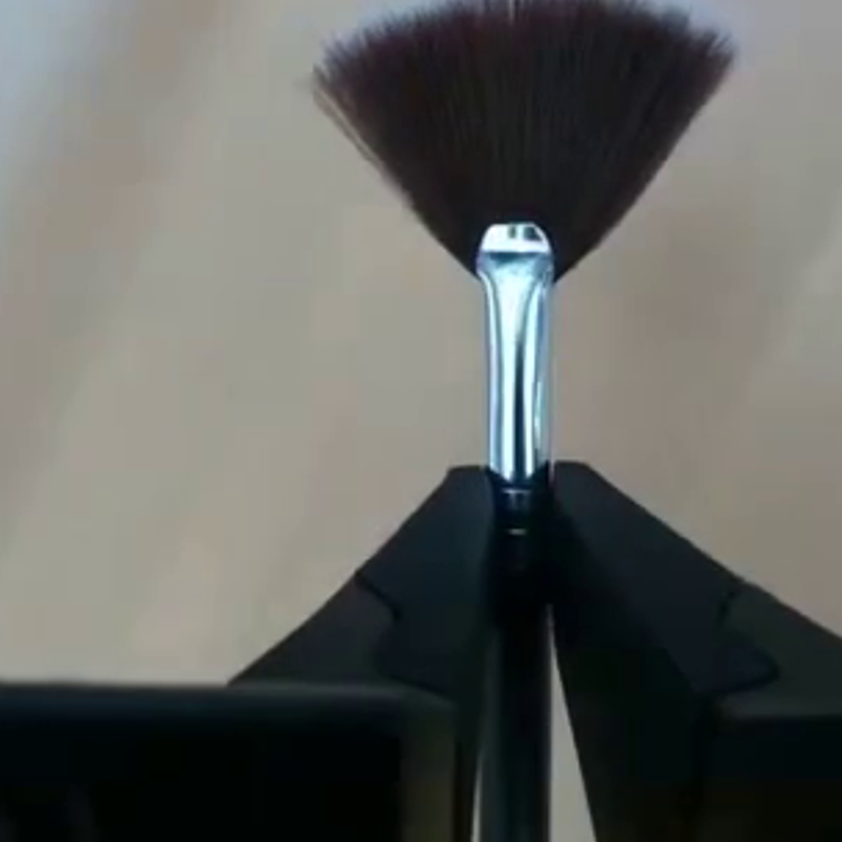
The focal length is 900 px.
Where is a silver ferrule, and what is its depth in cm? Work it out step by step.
Position in the image: (516, 261)
Endpoints: (515, 225), (515, 486)
Apparent span = 486 − 225 = 261 px
Actual span ≈ 2.8 cm
Depth = focal length × actual span / apparent span = 900 × 2.8 / 261 = 9.7 cm
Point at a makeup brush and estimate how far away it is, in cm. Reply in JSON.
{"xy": [516, 90], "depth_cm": 10.1}
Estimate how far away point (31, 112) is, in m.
0.208
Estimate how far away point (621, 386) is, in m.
0.159
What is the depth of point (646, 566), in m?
0.079
